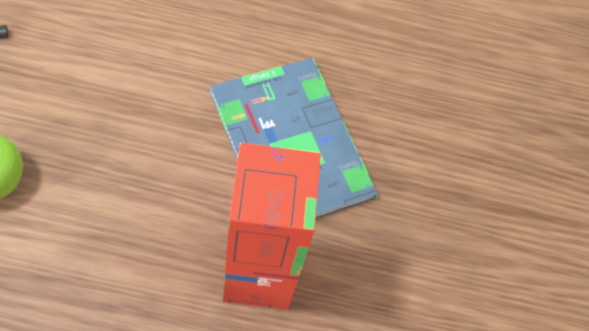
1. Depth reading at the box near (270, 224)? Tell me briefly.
59.1cm.
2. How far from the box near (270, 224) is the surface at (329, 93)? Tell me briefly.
About 32.0cm.
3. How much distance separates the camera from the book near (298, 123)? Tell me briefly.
85.9cm or so.
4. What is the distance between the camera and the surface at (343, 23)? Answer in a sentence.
It's roughly 94.1cm from the lens.
